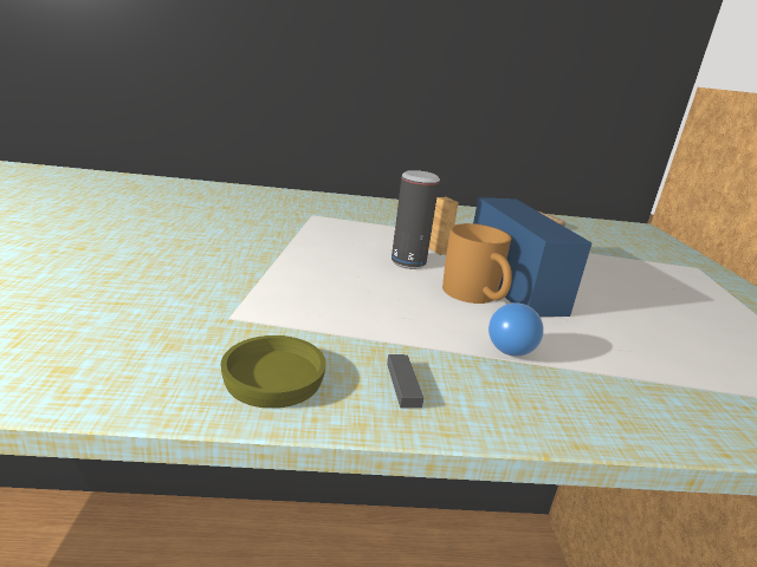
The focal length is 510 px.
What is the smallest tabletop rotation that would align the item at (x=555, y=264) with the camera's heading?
around 17 degrees
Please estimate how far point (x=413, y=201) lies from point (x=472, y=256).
around 12.4 cm
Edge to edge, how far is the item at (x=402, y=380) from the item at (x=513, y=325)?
around 9.6 cm
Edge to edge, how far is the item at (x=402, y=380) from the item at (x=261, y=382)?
around 6.4 cm
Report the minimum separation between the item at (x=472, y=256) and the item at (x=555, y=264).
around 0.5 cm
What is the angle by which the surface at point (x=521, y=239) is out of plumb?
around 0 degrees
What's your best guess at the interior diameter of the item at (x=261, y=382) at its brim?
around 8.3 cm
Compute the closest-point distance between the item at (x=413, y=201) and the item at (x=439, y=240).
around 4.4 cm
